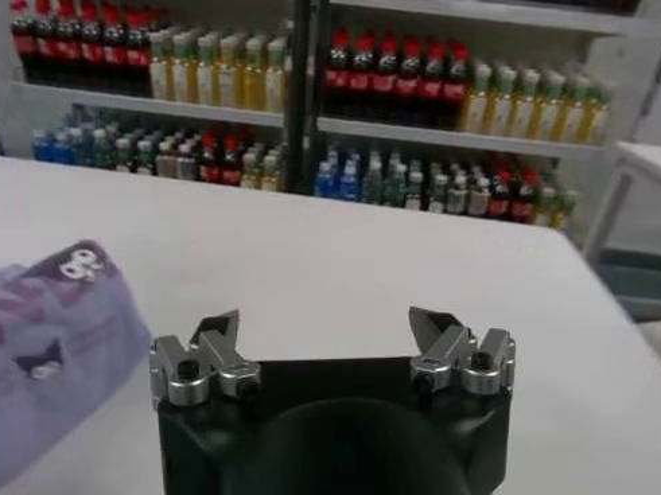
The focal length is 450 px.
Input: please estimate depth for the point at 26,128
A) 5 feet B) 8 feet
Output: A
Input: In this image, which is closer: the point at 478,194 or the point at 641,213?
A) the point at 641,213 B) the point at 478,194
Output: B
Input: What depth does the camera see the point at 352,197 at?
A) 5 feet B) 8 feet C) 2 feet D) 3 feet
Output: A
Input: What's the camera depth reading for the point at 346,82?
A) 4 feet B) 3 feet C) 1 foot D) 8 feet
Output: A
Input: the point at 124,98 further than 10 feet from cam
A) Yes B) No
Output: B
